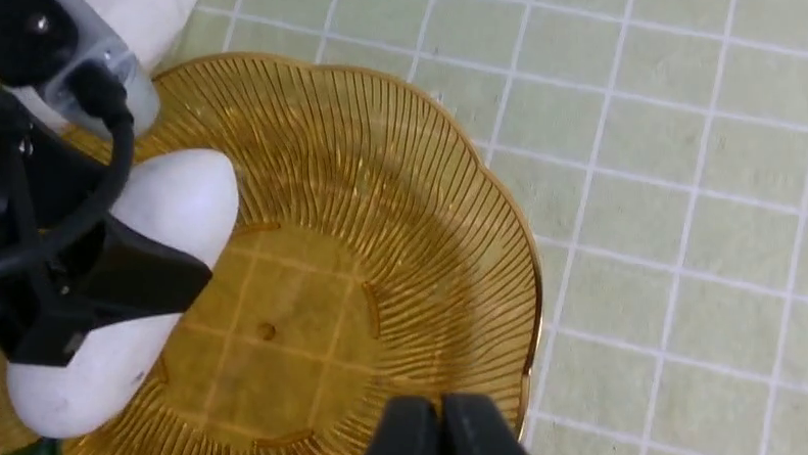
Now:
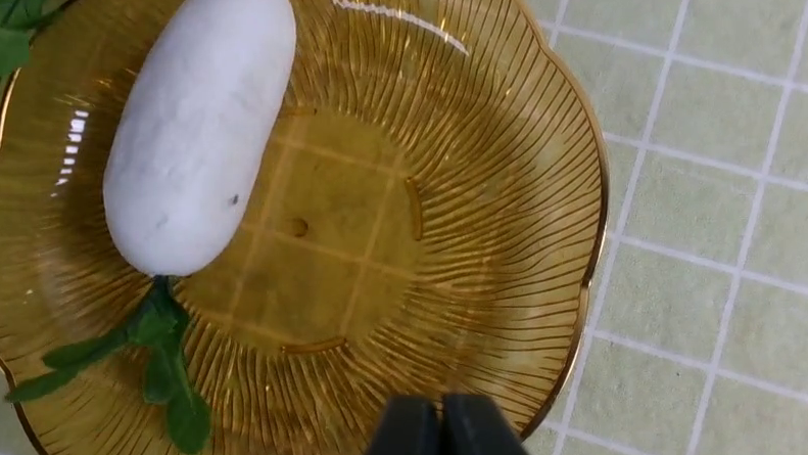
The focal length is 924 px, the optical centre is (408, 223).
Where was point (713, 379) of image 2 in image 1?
[645, 452]
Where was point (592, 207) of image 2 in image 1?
[530, 303]
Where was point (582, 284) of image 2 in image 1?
[523, 372]
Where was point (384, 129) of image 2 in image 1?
[342, 239]
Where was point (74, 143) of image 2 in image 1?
hidden
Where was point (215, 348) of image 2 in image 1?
[191, 446]
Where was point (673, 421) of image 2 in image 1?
out of view
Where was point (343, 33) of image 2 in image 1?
[303, 155]
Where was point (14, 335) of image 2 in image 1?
[6, 443]
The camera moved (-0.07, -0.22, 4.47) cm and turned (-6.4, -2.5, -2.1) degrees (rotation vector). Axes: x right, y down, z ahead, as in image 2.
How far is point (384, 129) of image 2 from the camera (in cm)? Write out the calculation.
Match in image 1: (342, 239)
Lens distortion: small
Without the rotation = (342, 239) rotated by (6.4, 2.5, 2.1) degrees = (384, 134)
Shift in y = 134 - 129 = 5 px, too small to triangulate
Estimated depth ≈ 39.8 cm
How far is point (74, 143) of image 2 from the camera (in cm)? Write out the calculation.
Match in image 1: hidden, so can't triangulate
Estimated depth ≈ 39.7 cm
